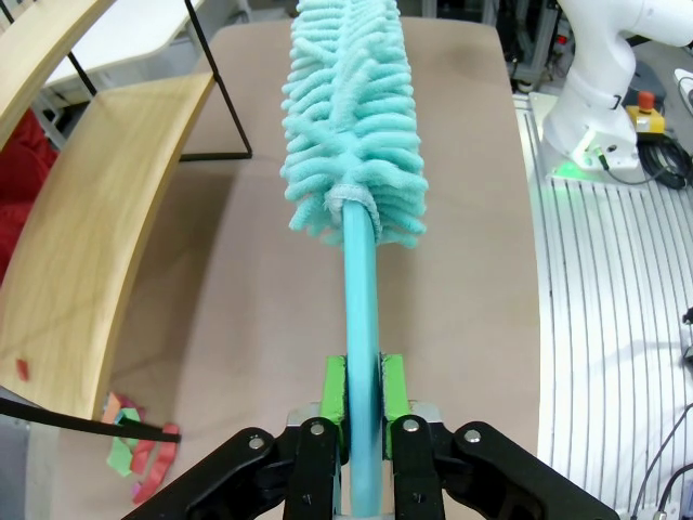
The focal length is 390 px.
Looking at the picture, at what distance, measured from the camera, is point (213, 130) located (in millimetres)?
589

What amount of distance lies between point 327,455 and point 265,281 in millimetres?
386

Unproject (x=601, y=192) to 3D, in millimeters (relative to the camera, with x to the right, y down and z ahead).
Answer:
(475, -143, 636)

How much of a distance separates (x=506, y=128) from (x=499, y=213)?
160mm

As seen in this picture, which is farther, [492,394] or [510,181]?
[510,181]

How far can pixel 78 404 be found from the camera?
25.6cm

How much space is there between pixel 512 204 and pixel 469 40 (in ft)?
1.261

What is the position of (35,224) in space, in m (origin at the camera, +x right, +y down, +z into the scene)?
(-0.364, -0.049, 0.344)

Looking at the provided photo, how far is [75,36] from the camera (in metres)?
0.192

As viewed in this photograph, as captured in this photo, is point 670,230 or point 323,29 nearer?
point 323,29

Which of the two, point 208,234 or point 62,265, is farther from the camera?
point 208,234

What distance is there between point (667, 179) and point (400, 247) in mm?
645

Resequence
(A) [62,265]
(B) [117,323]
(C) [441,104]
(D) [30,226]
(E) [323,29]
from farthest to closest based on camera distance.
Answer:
1. (C) [441,104]
2. (D) [30,226]
3. (A) [62,265]
4. (B) [117,323]
5. (E) [323,29]

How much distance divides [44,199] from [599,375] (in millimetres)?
793

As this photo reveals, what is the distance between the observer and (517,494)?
77 mm

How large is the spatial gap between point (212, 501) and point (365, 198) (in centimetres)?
11.5

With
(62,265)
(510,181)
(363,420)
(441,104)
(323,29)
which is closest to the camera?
(363,420)

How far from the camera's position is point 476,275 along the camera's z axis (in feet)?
1.457

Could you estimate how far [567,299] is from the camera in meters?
0.559

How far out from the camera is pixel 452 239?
0.466m

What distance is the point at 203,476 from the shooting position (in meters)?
0.084

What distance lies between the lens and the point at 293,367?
1.372 ft

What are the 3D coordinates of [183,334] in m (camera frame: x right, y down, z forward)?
(-0.206, 0.082, 0.446)
